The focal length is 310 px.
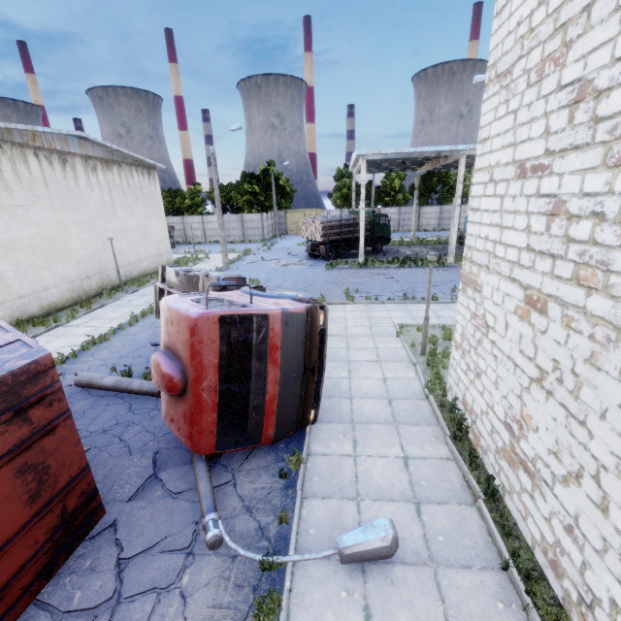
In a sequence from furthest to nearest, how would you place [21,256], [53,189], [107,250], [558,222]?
[107,250] > [53,189] > [21,256] > [558,222]

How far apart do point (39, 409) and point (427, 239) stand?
4097cm

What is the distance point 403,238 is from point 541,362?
126 feet

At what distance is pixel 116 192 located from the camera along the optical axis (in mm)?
20500

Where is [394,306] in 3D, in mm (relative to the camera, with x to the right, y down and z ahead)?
(4129, -215, 15273)

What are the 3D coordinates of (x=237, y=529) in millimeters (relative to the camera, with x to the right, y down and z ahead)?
(-1193, 3562, 5055)

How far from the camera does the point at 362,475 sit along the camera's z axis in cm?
595

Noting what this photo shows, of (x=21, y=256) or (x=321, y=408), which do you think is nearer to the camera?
(x=321, y=408)

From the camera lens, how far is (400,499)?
546 cm

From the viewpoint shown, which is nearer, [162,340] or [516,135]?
[516,135]

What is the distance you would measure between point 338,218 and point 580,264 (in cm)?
2386

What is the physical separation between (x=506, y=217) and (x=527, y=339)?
6.82ft

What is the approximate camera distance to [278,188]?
153 ft

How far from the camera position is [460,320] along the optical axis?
7.23m

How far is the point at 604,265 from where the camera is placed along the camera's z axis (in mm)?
3326

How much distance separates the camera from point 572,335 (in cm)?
377

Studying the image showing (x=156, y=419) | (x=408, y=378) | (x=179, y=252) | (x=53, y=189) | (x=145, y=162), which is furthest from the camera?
(x=179, y=252)

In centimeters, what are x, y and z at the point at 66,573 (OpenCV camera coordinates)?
(-353, 381, 449)

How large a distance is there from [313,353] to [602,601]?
507cm

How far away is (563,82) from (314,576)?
733 centimetres

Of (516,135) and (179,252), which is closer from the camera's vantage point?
(516,135)

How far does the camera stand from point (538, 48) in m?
4.39

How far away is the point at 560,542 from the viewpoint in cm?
401
